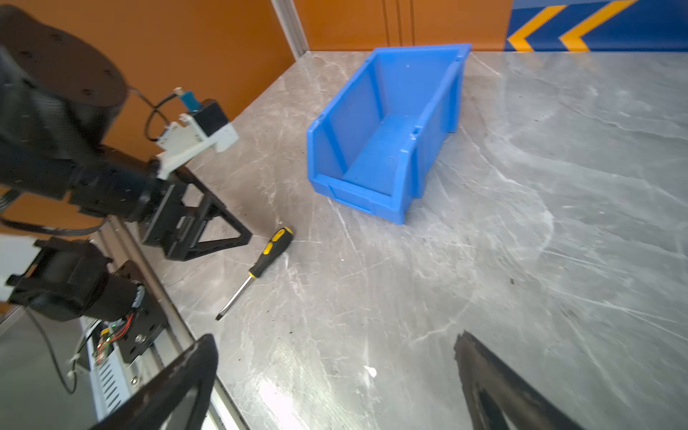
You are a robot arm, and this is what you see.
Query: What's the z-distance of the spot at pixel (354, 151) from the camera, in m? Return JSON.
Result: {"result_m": 0.427}
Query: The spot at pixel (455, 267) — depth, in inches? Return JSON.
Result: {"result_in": 11.2}
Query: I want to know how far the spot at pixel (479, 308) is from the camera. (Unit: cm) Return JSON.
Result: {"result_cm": 25.5}
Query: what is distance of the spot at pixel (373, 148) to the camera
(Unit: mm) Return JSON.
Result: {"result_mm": 437}
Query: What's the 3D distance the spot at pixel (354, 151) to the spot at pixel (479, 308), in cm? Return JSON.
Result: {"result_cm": 28.5}
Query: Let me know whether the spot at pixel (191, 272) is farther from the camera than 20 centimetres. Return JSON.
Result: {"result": true}
